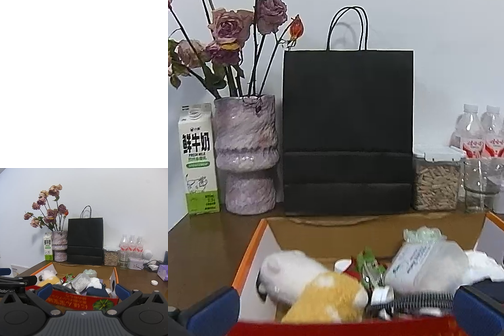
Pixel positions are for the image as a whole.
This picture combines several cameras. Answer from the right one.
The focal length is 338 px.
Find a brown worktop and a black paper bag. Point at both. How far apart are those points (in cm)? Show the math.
Brown worktop: at (178, 260), depth ≈ 48.7 cm
Black paper bag: at (348, 134), depth ≈ 64.4 cm
Difference in the image plane ≈ 35.2 cm
Depth difference = 64.4 − 48.7 = 15.7 cm
Total distance = √(difference in the image plane² + depth difference²) = √(35.2² + 15.7²) = 38.5 cm
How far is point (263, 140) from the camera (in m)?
0.638
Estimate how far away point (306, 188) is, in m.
0.667
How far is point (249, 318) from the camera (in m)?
0.284
